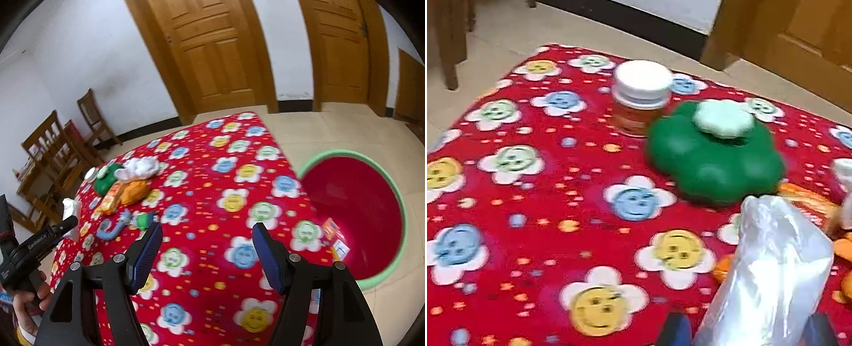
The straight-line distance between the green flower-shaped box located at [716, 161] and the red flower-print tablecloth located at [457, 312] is 6.7 inches.
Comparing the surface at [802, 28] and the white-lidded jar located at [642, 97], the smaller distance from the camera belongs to the white-lidded jar located at [642, 97].
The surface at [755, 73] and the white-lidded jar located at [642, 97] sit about 60.3 inches from each other.
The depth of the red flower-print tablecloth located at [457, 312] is 6.6 inches.
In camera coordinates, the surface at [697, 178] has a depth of 9.3 inches.
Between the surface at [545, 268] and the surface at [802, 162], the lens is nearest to the surface at [545, 268].
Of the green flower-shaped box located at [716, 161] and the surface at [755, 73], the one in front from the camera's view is the green flower-shaped box located at [716, 161].
